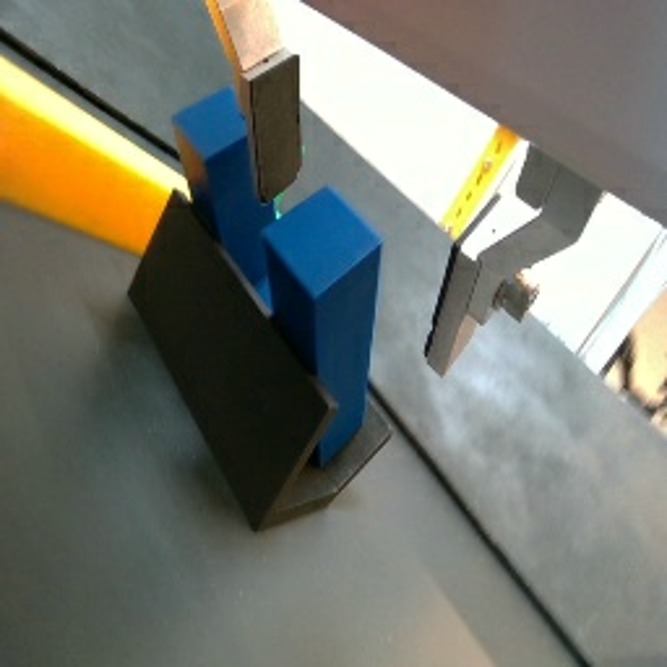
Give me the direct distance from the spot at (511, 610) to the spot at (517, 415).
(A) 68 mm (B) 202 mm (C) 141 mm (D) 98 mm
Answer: (C) 141 mm
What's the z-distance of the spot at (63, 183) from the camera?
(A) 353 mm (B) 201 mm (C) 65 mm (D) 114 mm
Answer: (B) 201 mm
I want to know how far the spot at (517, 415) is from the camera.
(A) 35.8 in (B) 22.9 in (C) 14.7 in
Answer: (C) 14.7 in
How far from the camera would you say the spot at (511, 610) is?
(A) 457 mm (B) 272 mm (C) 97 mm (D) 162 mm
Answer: (B) 272 mm
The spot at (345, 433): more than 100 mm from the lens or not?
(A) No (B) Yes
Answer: (B) Yes
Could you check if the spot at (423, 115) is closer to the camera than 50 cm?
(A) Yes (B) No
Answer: (B) No
